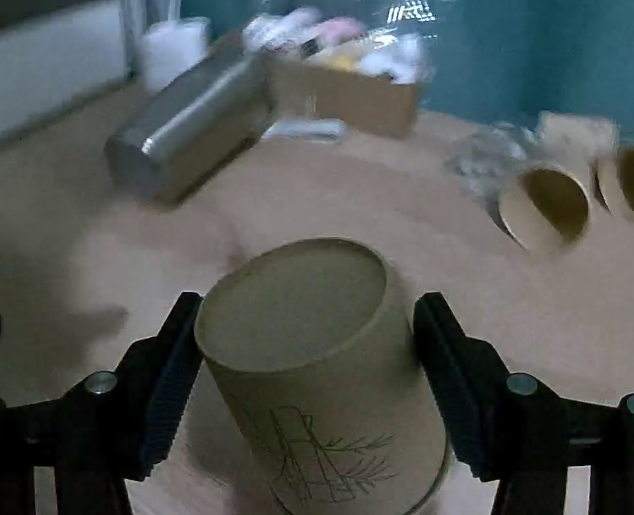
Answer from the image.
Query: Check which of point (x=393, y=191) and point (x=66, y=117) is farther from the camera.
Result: Point (x=66, y=117) is further away.
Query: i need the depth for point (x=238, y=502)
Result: Close to 17.2 cm.
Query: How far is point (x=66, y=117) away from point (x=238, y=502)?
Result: Around 49.9 cm.
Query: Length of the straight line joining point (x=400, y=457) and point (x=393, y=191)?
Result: Best guess: 28.0 cm.
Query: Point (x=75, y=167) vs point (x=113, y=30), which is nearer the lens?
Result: Point (x=75, y=167) is closest.
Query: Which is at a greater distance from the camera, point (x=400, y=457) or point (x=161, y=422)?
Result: My answer is point (x=400, y=457).
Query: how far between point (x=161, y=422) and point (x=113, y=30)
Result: Best guess: 59.2 cm.
